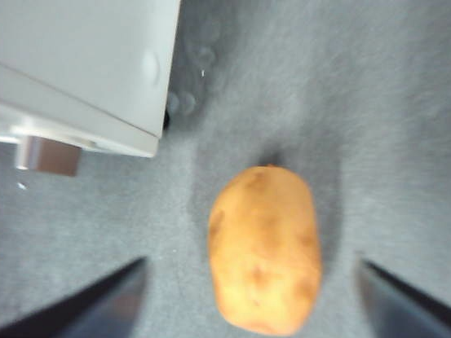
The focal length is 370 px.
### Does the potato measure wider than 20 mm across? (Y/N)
Y

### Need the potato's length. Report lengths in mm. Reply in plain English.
The span of the potato along its longest direction is 89 mm.

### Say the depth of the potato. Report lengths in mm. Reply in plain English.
In this image, the depth of the potato is roughly 187 mm.

